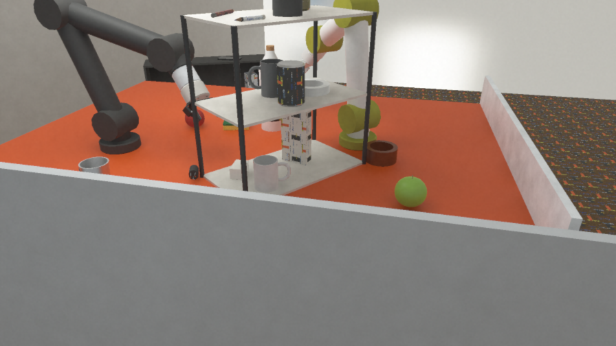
the spot at pixel 497,316 camera depth: 61 centimetres
how much farther the box near 297,138 is than the can near 291,83: 21 centimetres
depth to the spot at pixel 44,12: 125 centimetres
nearer of the spot at pixel 359,58 and the mug near 266,77: the mug near 266,77
